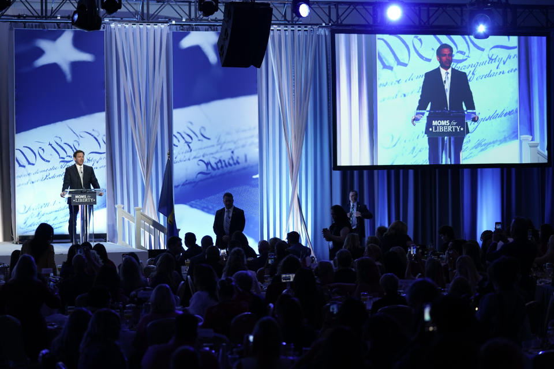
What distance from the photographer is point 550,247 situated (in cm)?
1344

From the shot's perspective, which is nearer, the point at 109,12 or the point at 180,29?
the point at 109,12

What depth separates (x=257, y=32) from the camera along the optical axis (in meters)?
13.6

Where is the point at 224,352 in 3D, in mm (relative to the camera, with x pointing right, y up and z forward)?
(-281, -896, 7398)

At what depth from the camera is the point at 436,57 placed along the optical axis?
903 inches

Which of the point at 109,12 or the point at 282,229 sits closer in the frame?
the point at 109,12

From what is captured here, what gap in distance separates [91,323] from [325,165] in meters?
18.2

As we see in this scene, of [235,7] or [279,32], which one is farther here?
[279,32]

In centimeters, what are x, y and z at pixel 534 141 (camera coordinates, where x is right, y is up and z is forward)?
(433, 72, 2336)

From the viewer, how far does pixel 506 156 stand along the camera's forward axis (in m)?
23.2

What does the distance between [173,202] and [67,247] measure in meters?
3.29

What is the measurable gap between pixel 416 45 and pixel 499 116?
1.84m

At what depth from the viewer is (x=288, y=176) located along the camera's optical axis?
24.5m

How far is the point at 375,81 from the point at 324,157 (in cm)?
239

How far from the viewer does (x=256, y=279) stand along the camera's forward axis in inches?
455

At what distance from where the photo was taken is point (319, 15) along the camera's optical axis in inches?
969

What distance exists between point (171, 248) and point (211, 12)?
326cm

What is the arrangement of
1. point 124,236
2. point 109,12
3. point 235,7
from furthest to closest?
point 124,236 → point 109,12 → point 235,7

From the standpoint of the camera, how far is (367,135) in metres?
22.8

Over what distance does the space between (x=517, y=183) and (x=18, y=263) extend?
17483mm

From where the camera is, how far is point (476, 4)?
2055 centimetres

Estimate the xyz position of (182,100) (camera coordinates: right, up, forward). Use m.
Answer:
(-1.61, 1.44, 23.66)

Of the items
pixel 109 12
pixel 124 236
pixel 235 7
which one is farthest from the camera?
pixel 124 236
